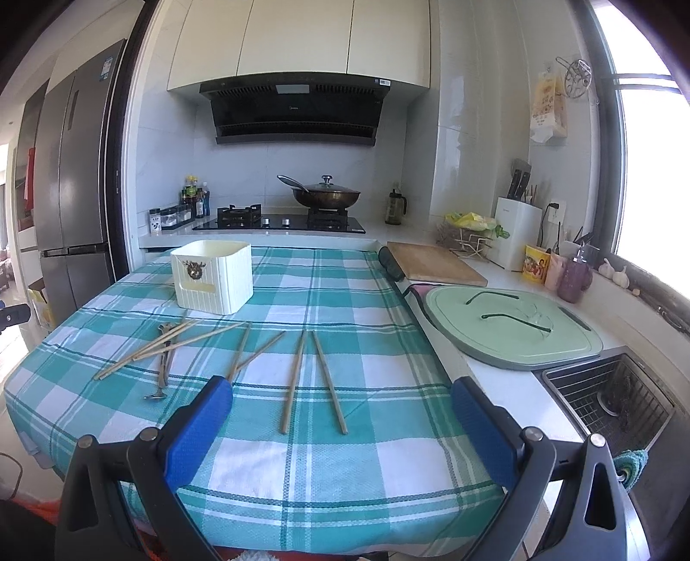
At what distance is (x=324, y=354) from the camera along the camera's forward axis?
0.43 m

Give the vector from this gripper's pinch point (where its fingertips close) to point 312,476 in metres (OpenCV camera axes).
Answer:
(-0.030, 0.146, 0.098)

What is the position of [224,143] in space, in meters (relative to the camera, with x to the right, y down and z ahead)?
(-0.644, -0.864, 1.193)

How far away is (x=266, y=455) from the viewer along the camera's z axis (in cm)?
24.3

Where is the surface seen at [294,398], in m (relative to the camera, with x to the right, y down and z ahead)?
(-0.062, 0.134, 0.333)

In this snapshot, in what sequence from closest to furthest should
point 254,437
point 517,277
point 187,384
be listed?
point 254,437, point 187,384, point 517,277

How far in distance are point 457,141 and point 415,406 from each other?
105.2cm

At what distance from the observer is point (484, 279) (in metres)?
0.60

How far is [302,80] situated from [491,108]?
805 mm

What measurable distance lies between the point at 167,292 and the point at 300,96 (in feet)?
3.61

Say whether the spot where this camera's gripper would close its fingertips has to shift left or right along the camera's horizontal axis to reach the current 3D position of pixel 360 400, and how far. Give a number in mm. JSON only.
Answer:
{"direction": "right", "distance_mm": 26}

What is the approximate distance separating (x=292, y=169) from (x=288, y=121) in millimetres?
298

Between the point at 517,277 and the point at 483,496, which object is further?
the point at 517,277

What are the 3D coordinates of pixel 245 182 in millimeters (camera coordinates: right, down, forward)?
(-554, -675, 1367)

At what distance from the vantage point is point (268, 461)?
0.779 ft

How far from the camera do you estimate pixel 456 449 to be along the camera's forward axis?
256 millimetres

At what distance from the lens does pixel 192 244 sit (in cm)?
55.5

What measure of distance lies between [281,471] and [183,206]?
1314 mm

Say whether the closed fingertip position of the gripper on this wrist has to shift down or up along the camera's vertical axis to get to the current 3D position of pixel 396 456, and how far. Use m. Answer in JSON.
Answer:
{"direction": "down", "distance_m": 0.140}

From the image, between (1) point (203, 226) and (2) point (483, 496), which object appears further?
(1) point (203, 226)

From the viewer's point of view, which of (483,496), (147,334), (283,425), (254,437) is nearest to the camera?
(483,496)

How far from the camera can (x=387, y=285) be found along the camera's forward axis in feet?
2.29

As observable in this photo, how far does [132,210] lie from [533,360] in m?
1.34

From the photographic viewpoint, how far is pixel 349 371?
1.289 feet

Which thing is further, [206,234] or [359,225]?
[359,225]

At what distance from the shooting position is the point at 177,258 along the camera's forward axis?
1.536ft

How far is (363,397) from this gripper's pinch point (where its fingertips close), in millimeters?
240
